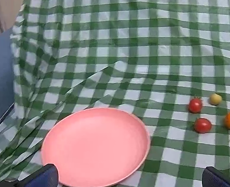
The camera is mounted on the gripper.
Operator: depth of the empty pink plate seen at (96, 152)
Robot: Roughly 15.8 in.
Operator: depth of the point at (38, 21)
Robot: Roughly 25.9 in.
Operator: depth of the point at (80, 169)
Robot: Roughly 14.6 in.
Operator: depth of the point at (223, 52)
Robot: Roughly 21.6 in.
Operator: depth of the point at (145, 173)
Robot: Roughly 13.8 in.
